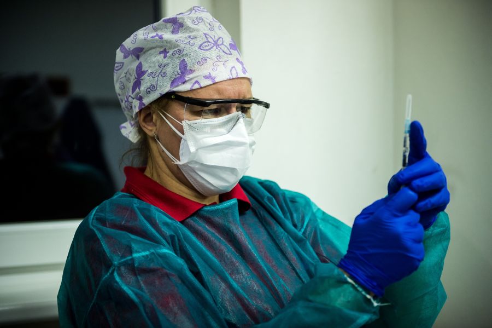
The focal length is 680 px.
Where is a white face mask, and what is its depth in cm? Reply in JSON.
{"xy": [213, 153], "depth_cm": 107.2}
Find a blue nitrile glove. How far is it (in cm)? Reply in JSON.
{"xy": [385, 242], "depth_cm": 91.2}
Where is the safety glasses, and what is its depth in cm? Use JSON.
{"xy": [221, 110], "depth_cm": 108.6}
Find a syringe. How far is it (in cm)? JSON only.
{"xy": [406, 132], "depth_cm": 99.7}
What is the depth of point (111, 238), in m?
0.973
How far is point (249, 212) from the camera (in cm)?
115.5
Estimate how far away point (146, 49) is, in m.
1.087
